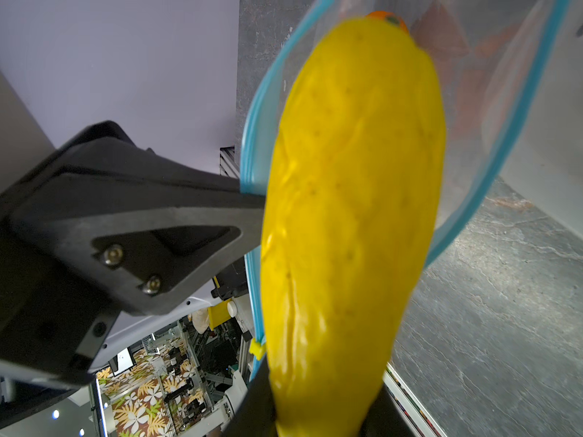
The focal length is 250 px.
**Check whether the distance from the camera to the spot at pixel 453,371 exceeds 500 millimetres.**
No

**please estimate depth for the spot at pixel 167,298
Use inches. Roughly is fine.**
5

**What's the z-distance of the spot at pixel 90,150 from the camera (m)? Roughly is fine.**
0.11

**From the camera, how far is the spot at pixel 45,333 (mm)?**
101

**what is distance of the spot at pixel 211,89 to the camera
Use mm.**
553

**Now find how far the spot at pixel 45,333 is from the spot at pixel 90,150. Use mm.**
66

